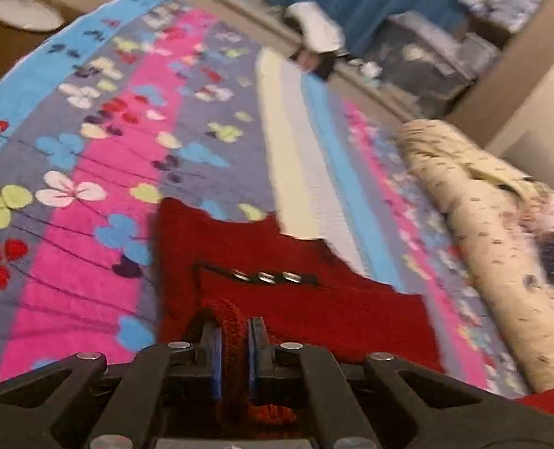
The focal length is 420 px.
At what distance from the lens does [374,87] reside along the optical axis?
2.377 metres

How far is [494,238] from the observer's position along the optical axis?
117.3cm

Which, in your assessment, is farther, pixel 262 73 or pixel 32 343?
pixel 262 73

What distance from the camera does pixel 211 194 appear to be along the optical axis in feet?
2.034

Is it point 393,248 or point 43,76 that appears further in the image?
point 393,248

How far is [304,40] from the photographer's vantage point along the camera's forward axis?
2105 millimetres

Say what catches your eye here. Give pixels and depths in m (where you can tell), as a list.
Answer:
- rolled cream quilt (488, 221): 1.224 m
- small red knitted garment (293, 293)
- white standing fan (26, 14): 1.574 m
- flowered bedspread (37, 165): 0.425 m

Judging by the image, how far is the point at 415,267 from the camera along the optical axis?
3.031 feet

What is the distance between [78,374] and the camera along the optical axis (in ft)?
0.253

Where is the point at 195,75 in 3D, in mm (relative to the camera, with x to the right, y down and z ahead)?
(-192, -359, 940)

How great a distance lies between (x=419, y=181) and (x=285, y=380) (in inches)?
61.72

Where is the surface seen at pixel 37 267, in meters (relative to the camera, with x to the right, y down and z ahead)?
(-0.221, 0.041, 0.339)

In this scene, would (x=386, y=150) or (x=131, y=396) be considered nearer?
(x=131, y=396)

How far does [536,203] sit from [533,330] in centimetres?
77.4

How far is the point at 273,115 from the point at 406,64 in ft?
5.454

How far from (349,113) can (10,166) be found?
146.0 centimetres

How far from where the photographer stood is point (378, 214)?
1.012 metres

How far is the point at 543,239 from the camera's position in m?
1.364
